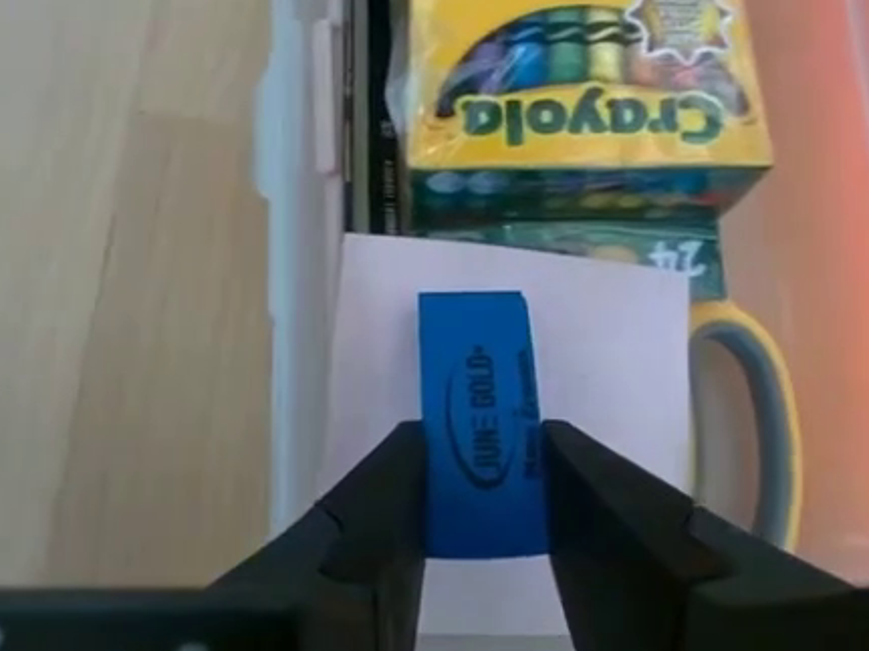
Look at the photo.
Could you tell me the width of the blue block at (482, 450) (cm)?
about 1.9 cm
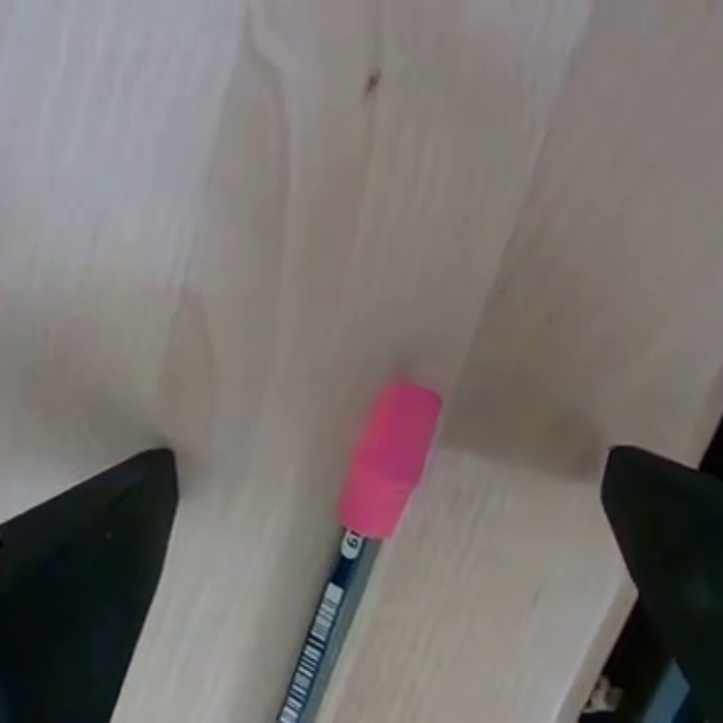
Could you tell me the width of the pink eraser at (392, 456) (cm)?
about 1.2 cm
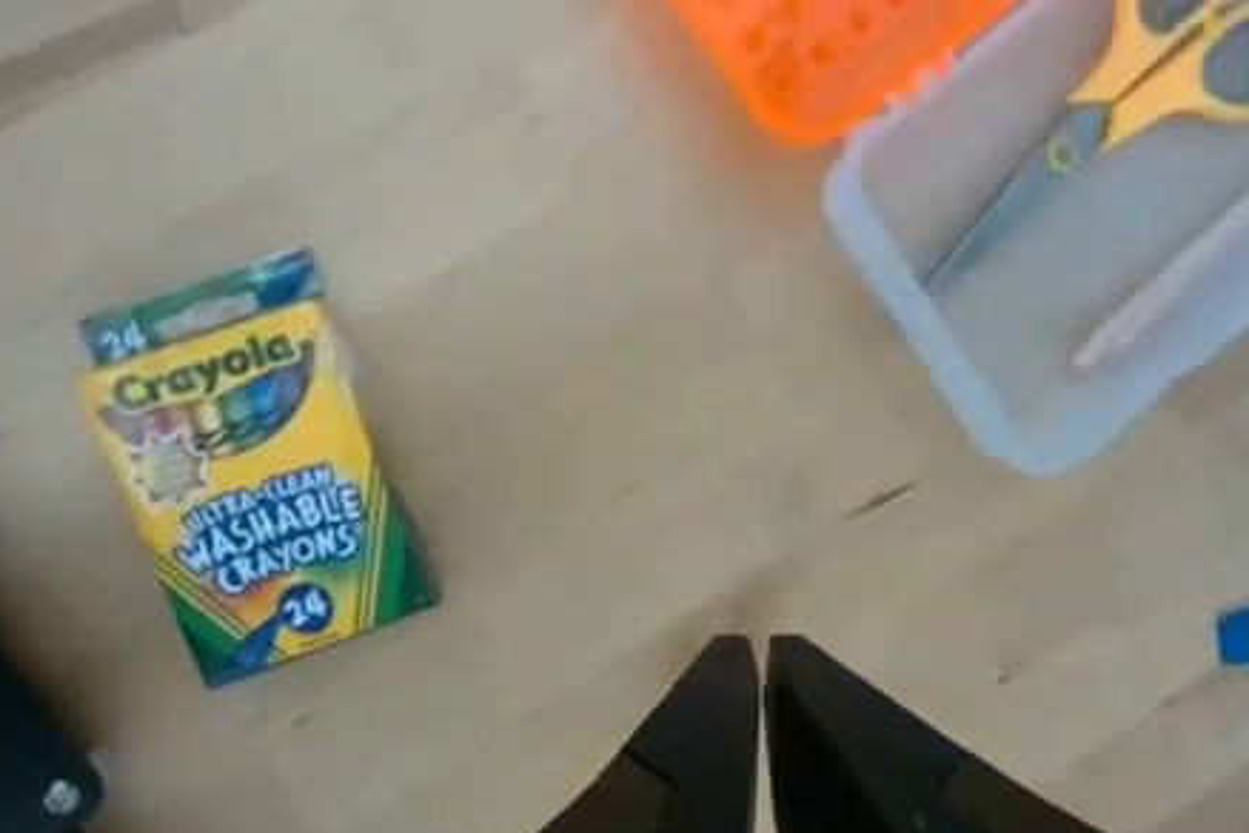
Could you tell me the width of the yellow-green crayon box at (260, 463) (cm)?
about 6.8 cm
